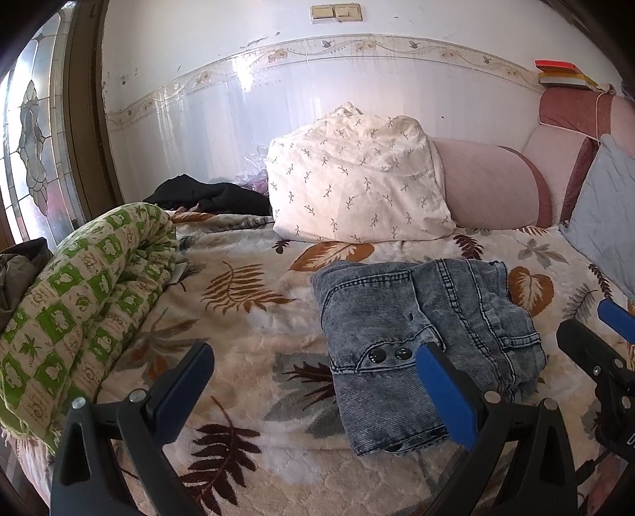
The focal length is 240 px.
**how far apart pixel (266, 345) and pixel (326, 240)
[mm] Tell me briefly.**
Around 263 mm, point to point.

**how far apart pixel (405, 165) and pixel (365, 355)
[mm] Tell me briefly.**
Around 416 mm, point to point.

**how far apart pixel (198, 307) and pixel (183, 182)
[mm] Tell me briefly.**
Around 495 mm, point to point.

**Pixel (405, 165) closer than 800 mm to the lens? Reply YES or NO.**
YES.

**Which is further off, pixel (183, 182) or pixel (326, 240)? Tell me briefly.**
Farther: pixel (183, 182)

